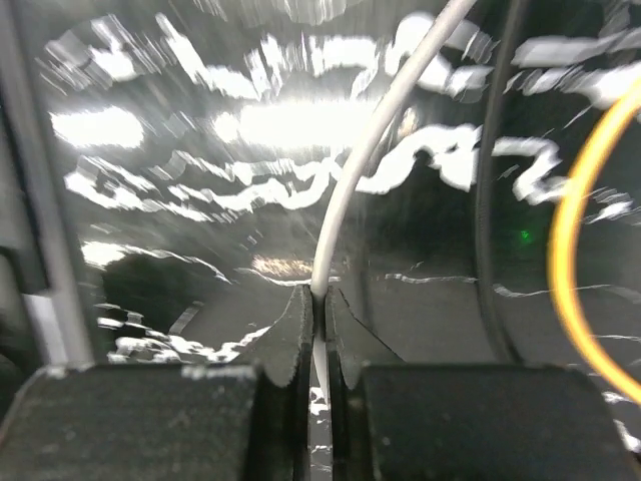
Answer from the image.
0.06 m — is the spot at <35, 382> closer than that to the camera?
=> Yep
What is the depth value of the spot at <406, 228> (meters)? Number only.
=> 0.172
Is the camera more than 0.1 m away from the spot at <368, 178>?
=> Yep
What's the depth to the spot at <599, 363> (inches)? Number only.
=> 6.5
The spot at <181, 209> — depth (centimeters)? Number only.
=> 19.7
